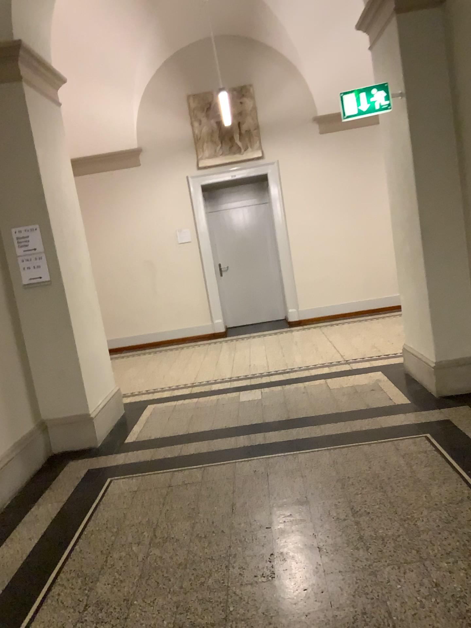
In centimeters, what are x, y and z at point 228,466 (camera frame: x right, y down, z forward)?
(-4, 99, 326)

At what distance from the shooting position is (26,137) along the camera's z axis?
3.85 m

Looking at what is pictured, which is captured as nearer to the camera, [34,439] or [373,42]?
[34,439]

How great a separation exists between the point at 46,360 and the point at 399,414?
2.63 meters

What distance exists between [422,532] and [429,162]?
2598 mm

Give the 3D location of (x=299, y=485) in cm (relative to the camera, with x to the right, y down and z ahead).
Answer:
(36, 98, 287)

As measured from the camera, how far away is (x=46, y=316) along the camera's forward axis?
3959 mm

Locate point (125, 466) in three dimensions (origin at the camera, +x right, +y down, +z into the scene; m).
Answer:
(-0.73, 1.06, 3.48)

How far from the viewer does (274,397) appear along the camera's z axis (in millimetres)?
4453

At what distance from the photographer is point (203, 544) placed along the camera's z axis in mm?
2445

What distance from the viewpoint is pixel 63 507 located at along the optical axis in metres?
3.00

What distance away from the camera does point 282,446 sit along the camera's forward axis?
3443 millimetres

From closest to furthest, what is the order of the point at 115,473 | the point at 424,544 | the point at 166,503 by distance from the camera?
the point at 424,544 < the point at 166,503 < the point at 115,473

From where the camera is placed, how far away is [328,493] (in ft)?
8.98

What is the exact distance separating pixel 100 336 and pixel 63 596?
2.62 meters

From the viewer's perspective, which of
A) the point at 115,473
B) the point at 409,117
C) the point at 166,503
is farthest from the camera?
the point at 409,117

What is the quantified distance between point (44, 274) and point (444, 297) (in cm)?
297

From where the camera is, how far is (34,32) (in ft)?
13.3

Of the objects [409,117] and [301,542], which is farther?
[409,117]

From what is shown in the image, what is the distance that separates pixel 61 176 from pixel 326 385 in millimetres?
2810

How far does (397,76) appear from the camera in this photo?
3.86m

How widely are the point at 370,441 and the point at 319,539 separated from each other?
1.08m

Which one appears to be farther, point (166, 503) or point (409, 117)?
point (409, 117)
